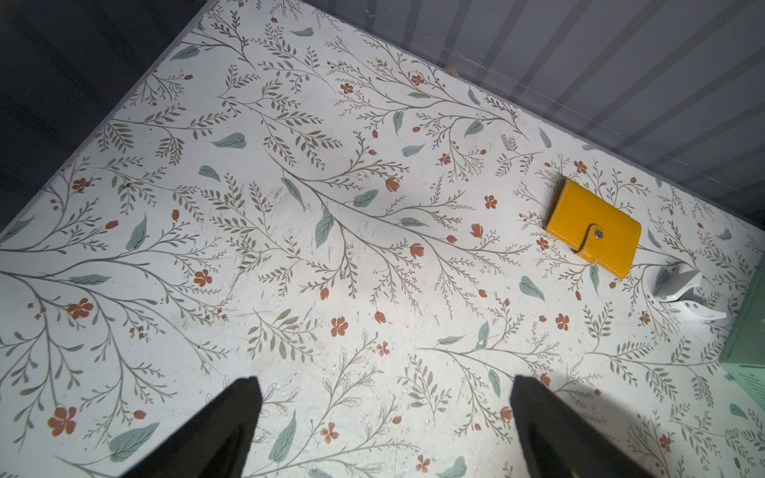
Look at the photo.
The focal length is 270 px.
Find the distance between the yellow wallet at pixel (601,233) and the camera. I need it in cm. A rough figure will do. approximately 30 cm
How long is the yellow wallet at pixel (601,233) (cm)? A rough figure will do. approximately 11 cm
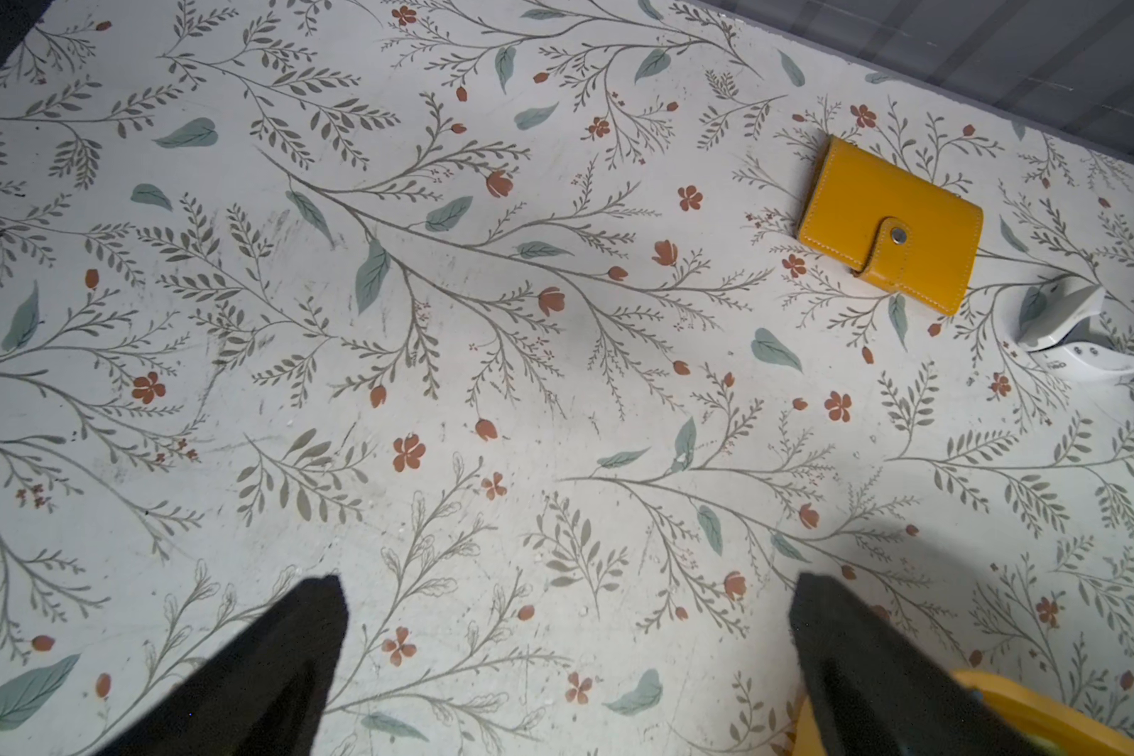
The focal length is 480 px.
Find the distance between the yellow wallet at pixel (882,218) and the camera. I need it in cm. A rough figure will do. approximately 29 cm
